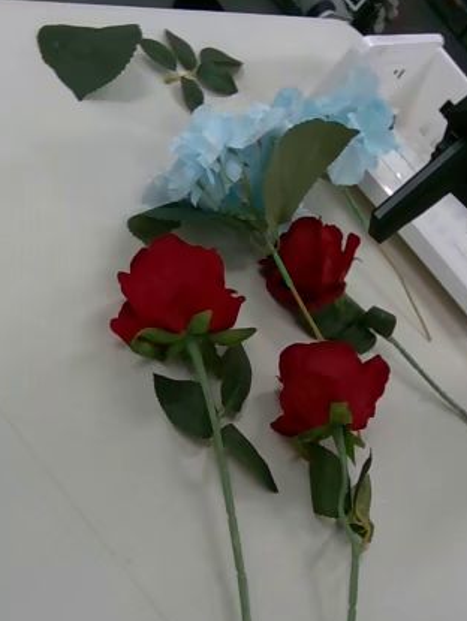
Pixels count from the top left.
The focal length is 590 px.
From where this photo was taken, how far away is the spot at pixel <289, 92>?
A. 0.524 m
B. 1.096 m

A. 0.524 m

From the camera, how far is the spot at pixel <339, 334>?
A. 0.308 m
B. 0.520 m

B. 0.520 m

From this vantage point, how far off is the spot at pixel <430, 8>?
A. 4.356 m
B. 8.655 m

A. 4.356 m

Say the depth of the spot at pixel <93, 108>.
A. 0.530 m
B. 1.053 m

A. 0.530 m

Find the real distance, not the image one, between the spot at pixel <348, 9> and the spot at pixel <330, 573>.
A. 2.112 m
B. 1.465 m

A. 2.112 m

